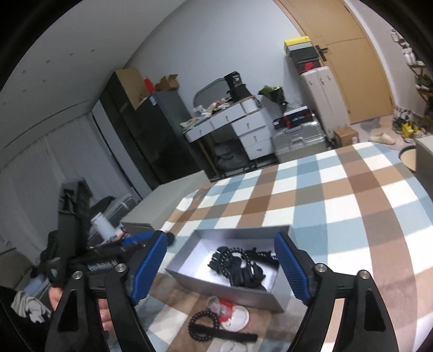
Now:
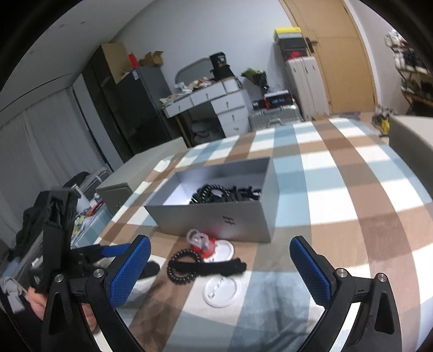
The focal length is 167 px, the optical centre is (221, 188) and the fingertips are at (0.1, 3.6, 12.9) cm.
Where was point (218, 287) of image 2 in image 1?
[232, 349]
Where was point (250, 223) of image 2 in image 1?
[264, 302]
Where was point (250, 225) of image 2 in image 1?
[264, 302]
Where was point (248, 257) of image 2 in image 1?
[262, 325]
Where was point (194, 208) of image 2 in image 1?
[211, 284]
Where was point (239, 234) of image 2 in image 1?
[255, 305]
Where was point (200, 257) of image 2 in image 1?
[218, 320]
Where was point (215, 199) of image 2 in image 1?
[234, 263]
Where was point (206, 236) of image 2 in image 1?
[223, 305]
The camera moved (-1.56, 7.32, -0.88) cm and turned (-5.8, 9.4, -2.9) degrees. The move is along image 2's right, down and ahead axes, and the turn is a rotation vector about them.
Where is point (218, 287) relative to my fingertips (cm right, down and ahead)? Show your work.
In image 1: (232, 349)
Lens distortion: too large to triangulate
Depth by eye ≈ 15.8 cm
Right of the camera ≈ -0.3 cm
Down from the camera ≈ 10.8 cm
From the fingertips = (right, down, depth) - fingertips = (-0.3, 10.8, 15.8) - (0.1, 3.6, 12.9) = (-0.4, 7.2, 2.9) cm
Is that point where the fingertips would close? no
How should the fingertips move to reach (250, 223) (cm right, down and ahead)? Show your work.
In image 1: (264, 302)
Lens distortion: too large to triangulate
Depth by eye ≈ 17.5 cm
Right of the camera = (x - centre x) · depth / focal length = (250 - 221) · 17.5 / 167 = 3.0 cm
Down from the camera = (y - centre y) · depth / focal length = (223 - 188) · 17.5 / 167 = 3.7 cm
From the fingertips = (right, down, depth) - fingertips = (3.0, 3.7, 17.5) - (0.1, 3.6, 12.9) = (2.9, 0.1, 4.6) cm
Is that point where the fingertips would close? no
